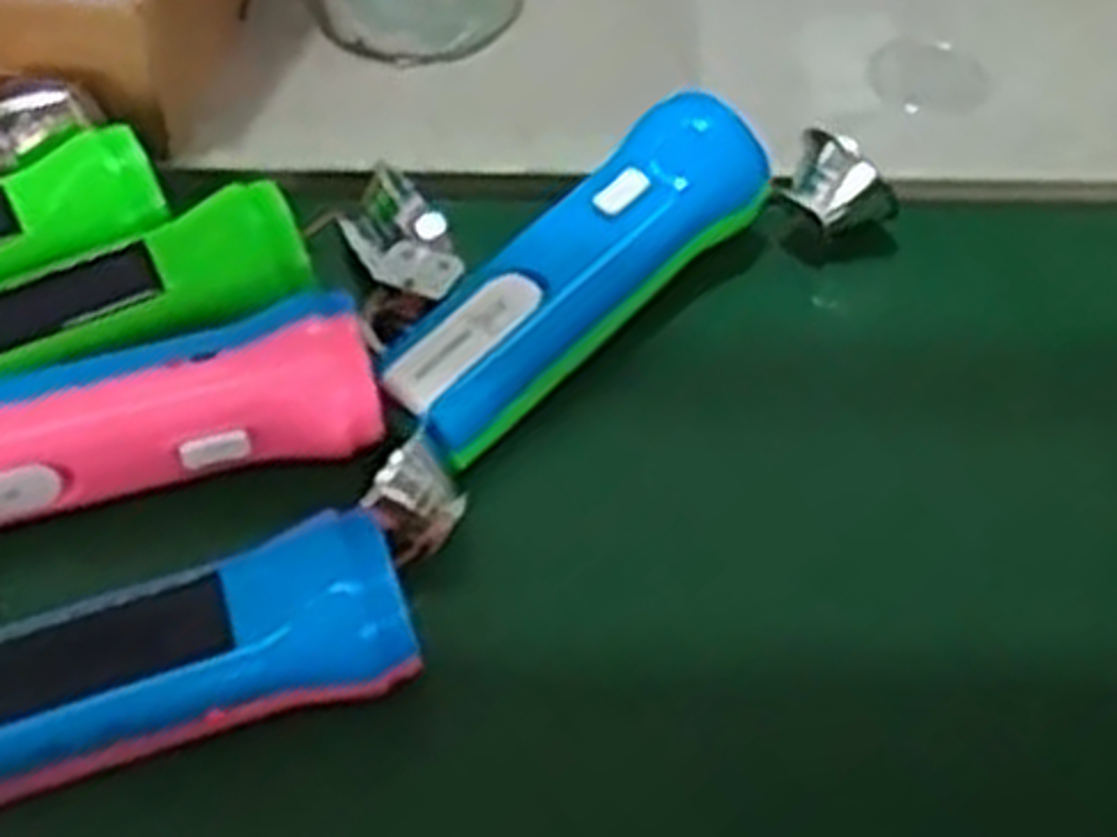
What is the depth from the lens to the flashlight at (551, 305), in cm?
57.9
